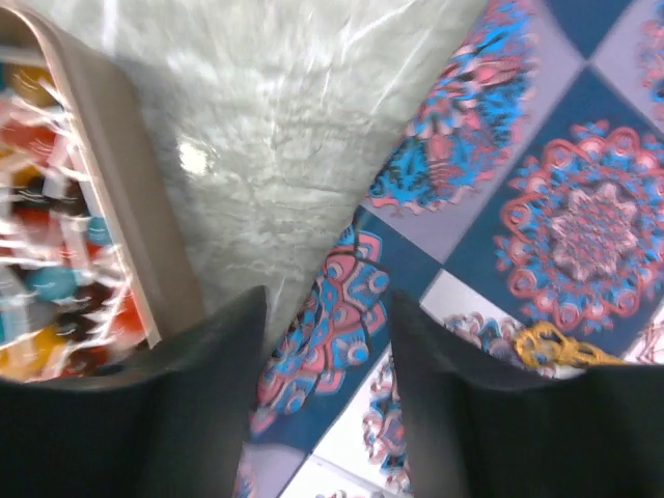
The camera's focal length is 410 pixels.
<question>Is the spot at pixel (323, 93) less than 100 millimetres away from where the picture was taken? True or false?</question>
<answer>false</answer>
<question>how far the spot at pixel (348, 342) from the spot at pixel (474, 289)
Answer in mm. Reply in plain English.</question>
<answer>distance from the spot at pixel (348, 342) to the spot at pixel (474, 289) is roughly 68 millimetres</answer>
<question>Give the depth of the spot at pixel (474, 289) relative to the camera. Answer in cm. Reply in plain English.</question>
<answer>Along the camera's viewing axis, the spot at pixel (474, 289) is 20.2 centimetres out.</answer>
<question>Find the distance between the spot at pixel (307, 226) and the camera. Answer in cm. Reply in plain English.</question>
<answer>From the viewpoint of this photo, the spot at pixel (307, 226) is 18.4 centimetres away.</answer>
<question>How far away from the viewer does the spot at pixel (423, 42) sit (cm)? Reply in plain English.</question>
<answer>The depth of the spot at pixel (423, 42) is 17.7 centimetres.</answer>
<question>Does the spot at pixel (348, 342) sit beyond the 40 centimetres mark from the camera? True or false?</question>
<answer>false</answer>
